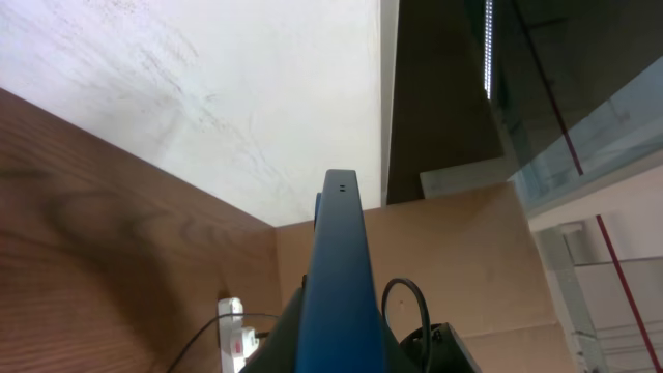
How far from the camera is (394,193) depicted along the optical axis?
3.487ft

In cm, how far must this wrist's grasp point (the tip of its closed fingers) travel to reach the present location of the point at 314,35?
27.4

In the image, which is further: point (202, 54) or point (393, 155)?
point (393, 155)

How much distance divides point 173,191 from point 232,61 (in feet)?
1.028

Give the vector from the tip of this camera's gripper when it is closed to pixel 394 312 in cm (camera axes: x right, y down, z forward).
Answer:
(17.5, 33.1, 88.2)

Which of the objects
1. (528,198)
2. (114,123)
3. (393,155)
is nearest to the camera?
(114,123)

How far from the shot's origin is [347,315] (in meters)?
0.068

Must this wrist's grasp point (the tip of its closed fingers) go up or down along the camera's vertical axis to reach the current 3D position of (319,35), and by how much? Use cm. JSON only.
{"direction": "up", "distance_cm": 17.3}

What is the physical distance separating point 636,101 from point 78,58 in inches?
107.74

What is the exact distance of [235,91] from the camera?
1.214ft

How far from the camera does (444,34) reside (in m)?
0.469

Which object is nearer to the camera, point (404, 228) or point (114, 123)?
point (114, 123)

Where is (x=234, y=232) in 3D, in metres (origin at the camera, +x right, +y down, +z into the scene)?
(-0.231, 0.106, 0.782)

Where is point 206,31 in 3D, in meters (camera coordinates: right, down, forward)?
(-0.108, -0.132, 0.283)

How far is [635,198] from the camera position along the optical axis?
90.22 inches

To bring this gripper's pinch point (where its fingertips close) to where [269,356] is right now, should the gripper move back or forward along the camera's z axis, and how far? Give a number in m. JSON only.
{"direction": "back", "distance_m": 0.036}

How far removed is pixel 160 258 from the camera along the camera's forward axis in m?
0.490

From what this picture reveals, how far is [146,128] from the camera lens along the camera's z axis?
413 millimetres

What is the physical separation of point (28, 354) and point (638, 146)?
2.696 meters

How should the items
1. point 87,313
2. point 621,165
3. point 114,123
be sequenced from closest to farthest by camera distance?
point 87,313
point 114,123
point 621,165

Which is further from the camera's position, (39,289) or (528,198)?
(528,198)

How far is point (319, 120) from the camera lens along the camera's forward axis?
463 mm

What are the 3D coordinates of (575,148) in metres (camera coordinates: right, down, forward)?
(1.955, -0.312, 2.701)

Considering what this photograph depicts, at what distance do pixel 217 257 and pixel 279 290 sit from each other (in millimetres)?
410

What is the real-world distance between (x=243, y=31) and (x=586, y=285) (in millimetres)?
3667

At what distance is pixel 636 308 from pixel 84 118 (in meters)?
3.620

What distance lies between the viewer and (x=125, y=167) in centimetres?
45.2
